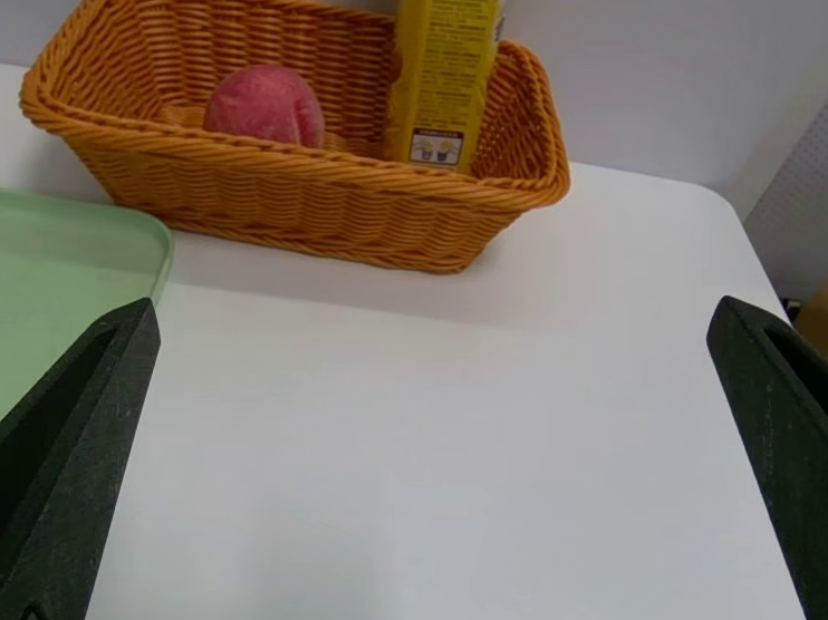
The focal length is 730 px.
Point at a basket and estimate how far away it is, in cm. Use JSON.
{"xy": [162, 31], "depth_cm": 49.8}
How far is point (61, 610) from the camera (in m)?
0.088
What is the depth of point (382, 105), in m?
0.522
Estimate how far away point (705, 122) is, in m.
0.562
